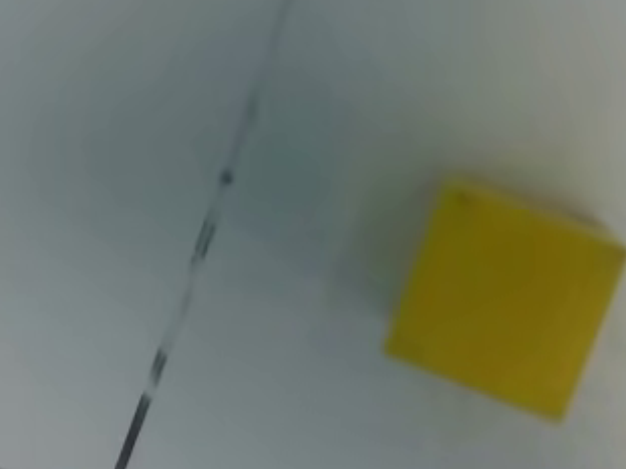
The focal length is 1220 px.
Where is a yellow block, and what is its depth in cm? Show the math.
Position in the image: (510, 286)
Edges: (417, 264), (596, 332)
Span in the image = sqrt((596 - 417)^2 + (332 - 264)^2) = 191 px
Real span ≈ 4.0 cm
Distance from the camera = focal length * real span / span in the image = 1220 * 4.0 / 191 = 25.5 cm
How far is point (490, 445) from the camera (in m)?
0.303
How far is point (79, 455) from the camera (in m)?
0.324
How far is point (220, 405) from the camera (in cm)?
31.5
